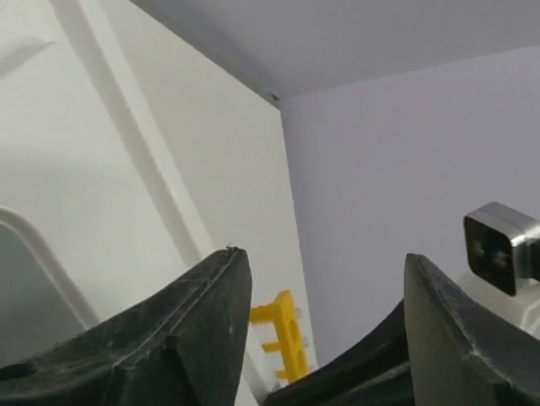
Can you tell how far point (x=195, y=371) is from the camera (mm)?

About 101 mm

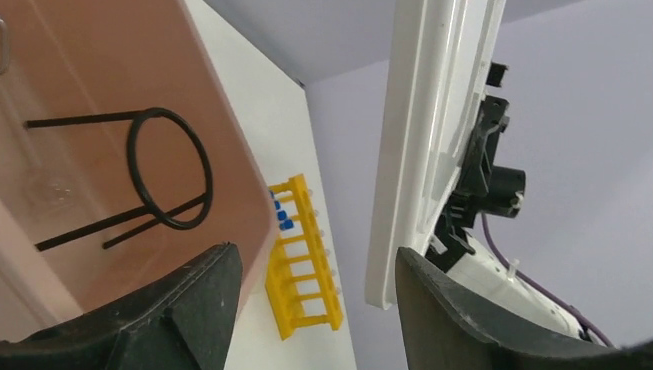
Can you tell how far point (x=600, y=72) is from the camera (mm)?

About 915 mm

